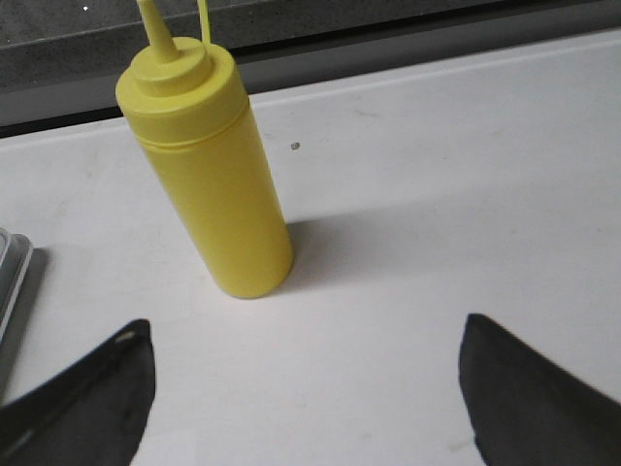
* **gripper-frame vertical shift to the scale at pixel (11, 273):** down 3.6 inches
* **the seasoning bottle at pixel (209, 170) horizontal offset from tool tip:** left 2.0 inches
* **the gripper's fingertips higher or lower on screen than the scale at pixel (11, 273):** lower
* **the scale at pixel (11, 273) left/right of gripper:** left
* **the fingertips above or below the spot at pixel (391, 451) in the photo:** above
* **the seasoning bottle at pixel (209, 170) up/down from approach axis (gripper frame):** up 0.5 inches
